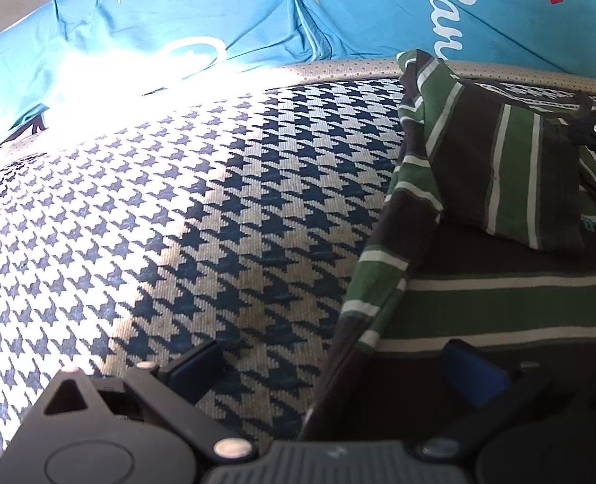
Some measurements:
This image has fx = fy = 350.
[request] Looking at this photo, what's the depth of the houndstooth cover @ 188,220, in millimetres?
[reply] 203 mm
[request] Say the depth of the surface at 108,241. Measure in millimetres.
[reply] 200 mm
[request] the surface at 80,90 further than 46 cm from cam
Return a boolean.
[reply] false
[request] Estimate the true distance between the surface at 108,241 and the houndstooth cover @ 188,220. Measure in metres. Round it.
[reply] 0.06 m
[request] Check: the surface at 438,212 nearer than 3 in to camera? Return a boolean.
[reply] false
